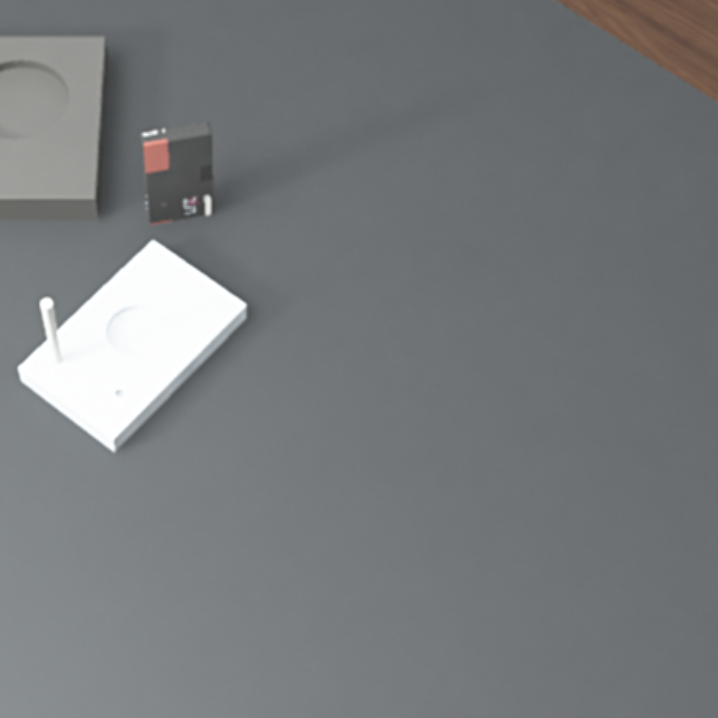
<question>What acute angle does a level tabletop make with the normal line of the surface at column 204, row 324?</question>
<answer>90 degrees</answer>
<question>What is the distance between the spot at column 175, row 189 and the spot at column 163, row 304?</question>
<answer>0.054 meters</answer>
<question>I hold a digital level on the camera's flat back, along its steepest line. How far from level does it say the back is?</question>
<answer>32 degrees</answer>
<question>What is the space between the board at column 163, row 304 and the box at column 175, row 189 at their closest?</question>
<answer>0.016 meters</answer>
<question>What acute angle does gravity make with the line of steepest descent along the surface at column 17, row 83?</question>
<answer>90 degrees</answer>
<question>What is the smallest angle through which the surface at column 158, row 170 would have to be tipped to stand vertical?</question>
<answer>0 degrees</answer>
